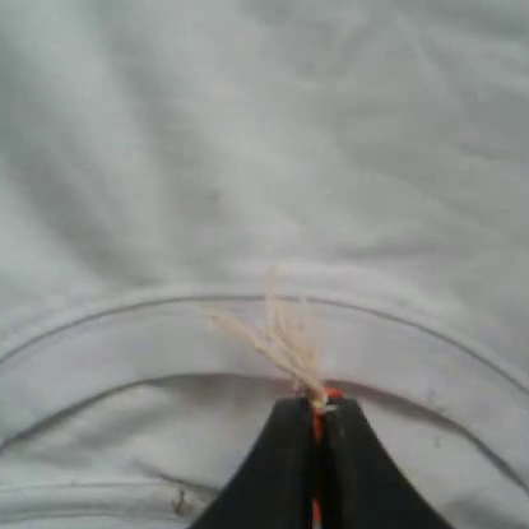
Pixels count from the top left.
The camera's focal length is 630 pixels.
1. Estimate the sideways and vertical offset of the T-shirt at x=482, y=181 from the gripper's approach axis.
Move the gripper 3.8 cm to the right and 4.1 cm up.
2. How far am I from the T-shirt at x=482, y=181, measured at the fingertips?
Estimated at 7.2 cm.
